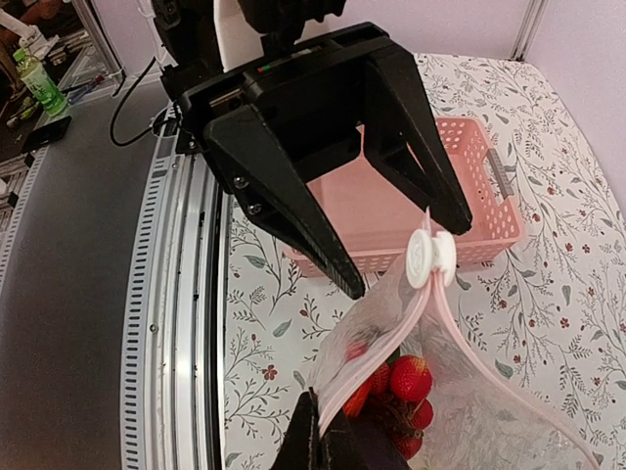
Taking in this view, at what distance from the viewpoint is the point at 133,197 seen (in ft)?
1.664

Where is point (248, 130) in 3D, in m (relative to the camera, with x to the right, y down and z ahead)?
(-0.023, -0.036, 0.112)

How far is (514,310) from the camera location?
1.274 feet

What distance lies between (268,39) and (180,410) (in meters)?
0.408

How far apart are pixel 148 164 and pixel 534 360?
68.6 cm

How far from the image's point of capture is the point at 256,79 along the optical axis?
0.120 metres

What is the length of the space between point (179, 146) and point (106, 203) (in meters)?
0.167

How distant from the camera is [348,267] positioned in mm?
109

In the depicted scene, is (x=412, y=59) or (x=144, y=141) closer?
(x=412, y=59)

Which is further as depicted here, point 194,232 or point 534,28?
point 534,28

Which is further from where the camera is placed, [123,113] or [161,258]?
[123,113]

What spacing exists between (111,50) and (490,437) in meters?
1.019

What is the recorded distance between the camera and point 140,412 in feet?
1.150

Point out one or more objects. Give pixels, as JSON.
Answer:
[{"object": "slider", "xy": [430, 257]}]

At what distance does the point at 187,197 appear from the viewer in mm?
502

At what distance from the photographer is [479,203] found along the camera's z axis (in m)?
0.452

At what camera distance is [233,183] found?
0.137m

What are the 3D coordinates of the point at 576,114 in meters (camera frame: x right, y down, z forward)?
(0.577, -0.261, 0.544)
